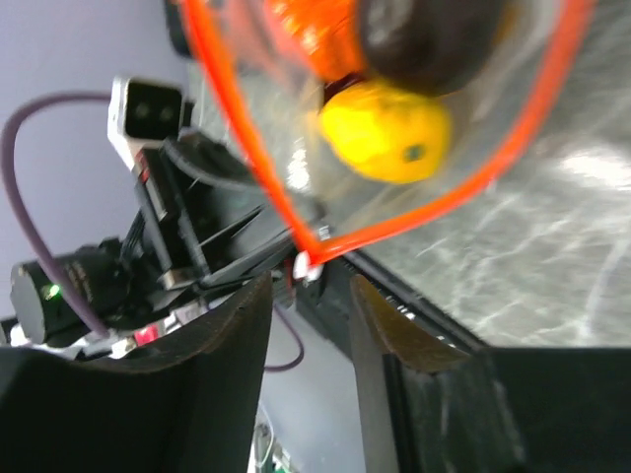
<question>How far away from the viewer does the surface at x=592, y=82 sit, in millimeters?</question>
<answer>The distance from the camera to the surface at x=592, y=82 is 197 mm.</answer>
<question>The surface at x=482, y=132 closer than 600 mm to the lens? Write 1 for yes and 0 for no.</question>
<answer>1</answer>
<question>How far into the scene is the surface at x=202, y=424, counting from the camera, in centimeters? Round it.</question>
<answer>The surface at x=202, y=424 has a depth from the camera of 7 cm.</answer>
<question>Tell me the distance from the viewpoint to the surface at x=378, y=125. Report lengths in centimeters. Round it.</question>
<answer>The surface at x=378, y=125 appears at a camera distance of 18 cm.</answer>
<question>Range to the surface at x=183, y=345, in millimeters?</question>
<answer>From the viewpoint of this photo, the surface at x=183, y=345 is 80 mm away.</answer>
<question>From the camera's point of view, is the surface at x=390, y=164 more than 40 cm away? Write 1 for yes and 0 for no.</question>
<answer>0</answer>
